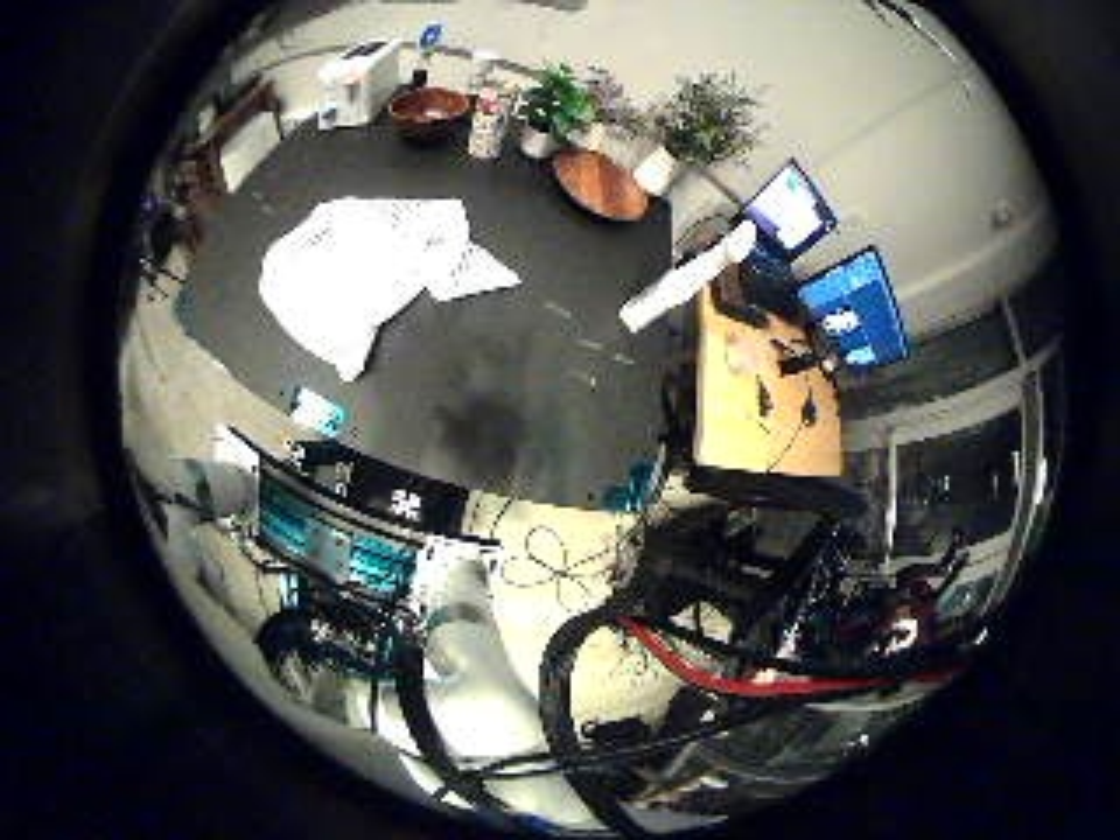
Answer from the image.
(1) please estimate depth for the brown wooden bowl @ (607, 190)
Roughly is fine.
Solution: roughly 59 cm
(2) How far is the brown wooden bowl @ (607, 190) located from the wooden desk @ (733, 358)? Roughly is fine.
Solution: roughly 54 cm
